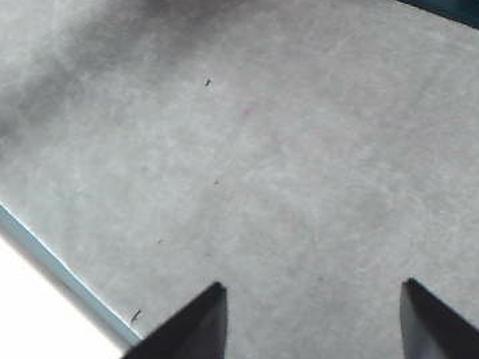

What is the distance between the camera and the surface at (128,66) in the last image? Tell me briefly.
Maybe 46.2 cm.
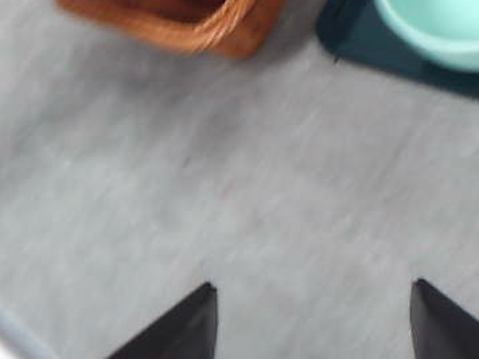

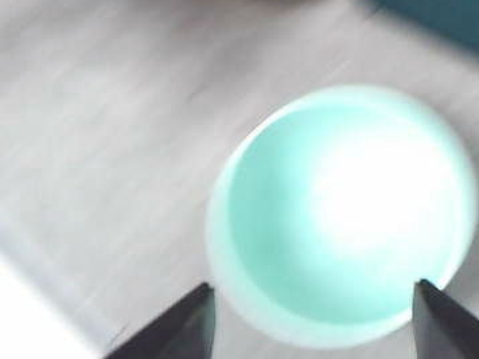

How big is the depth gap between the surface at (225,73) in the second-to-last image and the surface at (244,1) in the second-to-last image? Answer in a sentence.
The surface at (225,73) in the second-to-last image is 6.9 cm farther back.
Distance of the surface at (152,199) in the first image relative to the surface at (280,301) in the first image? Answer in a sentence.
That's roughly 11.8 cm.
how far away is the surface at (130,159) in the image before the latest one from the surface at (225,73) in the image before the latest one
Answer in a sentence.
It's about 9.4 cm.
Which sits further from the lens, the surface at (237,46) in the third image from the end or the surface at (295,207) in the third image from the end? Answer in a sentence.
I'd go with the surface at (237,46) in the third image from the end.
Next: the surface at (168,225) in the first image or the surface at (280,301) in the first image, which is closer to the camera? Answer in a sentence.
The surface at (280,301) in the first image is closest.
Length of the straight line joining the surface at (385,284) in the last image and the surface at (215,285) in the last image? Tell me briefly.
9.7 cm
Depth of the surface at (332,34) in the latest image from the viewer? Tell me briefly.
About 37.2 cm from the camera.
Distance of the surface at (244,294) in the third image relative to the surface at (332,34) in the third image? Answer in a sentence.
The distance is about 17.5 cm.
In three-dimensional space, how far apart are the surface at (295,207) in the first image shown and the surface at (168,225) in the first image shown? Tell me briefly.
Just about 8.6 cm.
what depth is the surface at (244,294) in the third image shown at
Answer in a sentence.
The surface at (244,294) in the third image shown sits about 29.1 cm away.
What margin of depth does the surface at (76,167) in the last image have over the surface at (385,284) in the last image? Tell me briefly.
Close to 10.8 cm.
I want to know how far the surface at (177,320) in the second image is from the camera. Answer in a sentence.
I'd say 10.6 cm.
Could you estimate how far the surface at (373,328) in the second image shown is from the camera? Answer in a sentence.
The camera is 31.4 cm from the surface at (373,328) in the second image shown.
